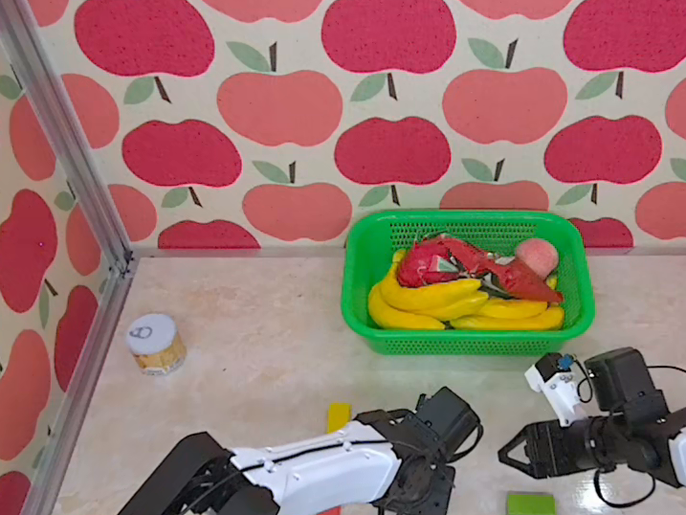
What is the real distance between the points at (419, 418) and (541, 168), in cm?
57.0
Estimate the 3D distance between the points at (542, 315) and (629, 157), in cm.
29.7
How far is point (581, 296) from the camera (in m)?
1.053
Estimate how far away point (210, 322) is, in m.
1.144
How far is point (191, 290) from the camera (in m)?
1.189
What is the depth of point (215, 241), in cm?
126.0
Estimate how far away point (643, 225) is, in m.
1.240
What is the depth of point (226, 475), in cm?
52.6
